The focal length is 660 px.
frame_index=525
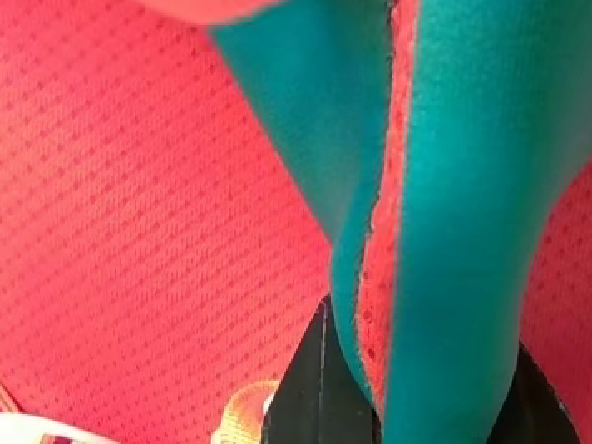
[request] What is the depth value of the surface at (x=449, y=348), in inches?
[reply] 3
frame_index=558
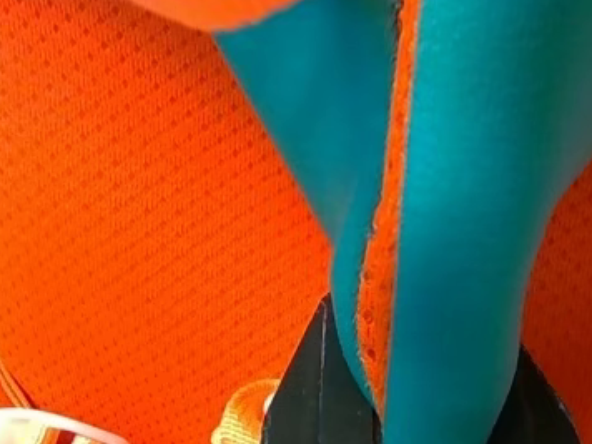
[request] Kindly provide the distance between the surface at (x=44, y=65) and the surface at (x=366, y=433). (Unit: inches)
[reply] 4
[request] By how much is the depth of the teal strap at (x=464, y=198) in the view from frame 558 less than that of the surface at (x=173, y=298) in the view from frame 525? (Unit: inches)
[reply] 3
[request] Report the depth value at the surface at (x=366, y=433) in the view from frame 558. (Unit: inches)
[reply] 3
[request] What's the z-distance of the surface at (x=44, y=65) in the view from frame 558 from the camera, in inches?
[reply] 5
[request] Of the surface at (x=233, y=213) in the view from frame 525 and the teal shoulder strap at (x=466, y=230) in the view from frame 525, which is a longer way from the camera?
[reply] surface at (x=233, y=213) in the view from frame 525
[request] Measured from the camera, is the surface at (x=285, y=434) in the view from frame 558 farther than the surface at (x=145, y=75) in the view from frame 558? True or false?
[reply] false
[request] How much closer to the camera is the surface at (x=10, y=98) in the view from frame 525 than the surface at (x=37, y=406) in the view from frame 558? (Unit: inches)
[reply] 1
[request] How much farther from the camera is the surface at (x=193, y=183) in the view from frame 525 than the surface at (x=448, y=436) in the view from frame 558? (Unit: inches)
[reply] 2
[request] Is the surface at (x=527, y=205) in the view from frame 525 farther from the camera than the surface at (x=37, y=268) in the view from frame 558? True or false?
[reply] false
